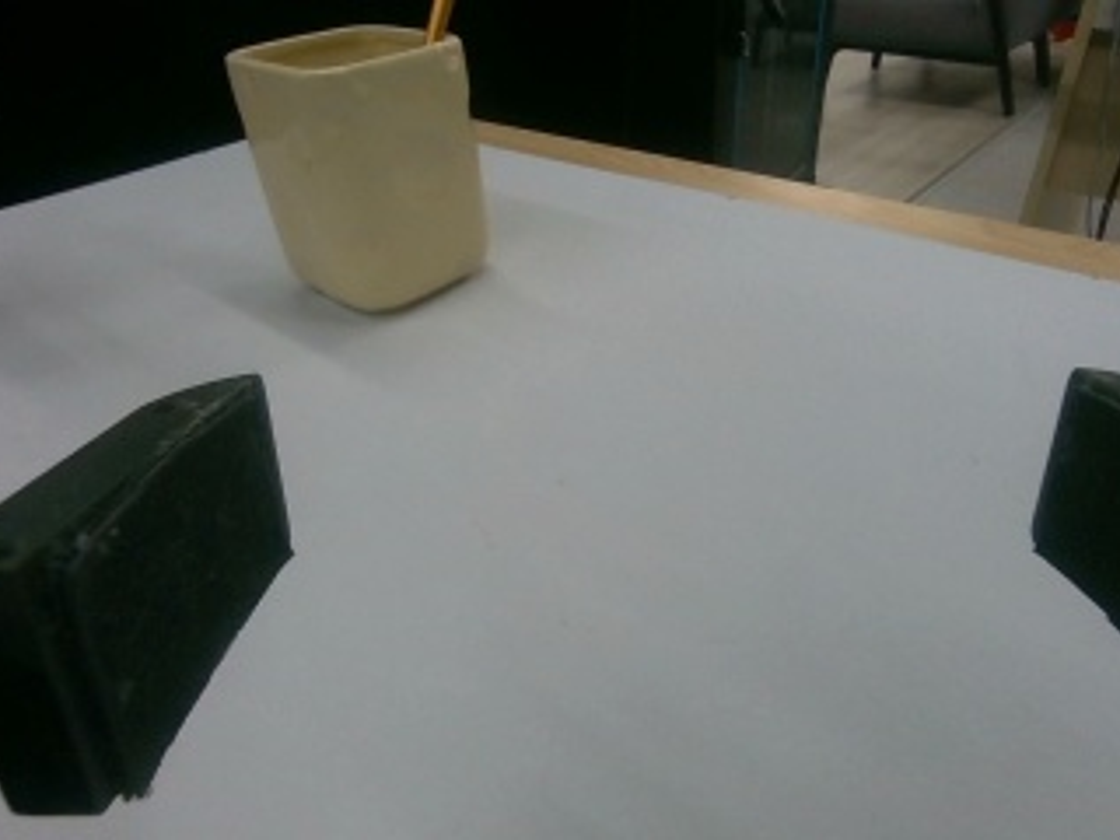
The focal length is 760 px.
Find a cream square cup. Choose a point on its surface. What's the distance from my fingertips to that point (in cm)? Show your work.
Where the fingertips would meet: pixel (664, 464), depth ≈ 11.2 cm
Cream square cup: pixel (362, 166), depth ≈ 31.7 cm
Forward = object depth - fingertip depth = 31.7 - 11.2 = 20.5 cm
Right of the fingertips ≈ -11.0 cm
Down from the fingertips ≈ -11.3 cm
Straight-line distance = √(forward² + right² + down²) = √(20.5² + (-11.0)² + (-11.3)²) = 25.9 cm
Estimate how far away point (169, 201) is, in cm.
51.2
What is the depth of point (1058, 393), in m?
0.288
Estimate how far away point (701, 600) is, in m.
0.218
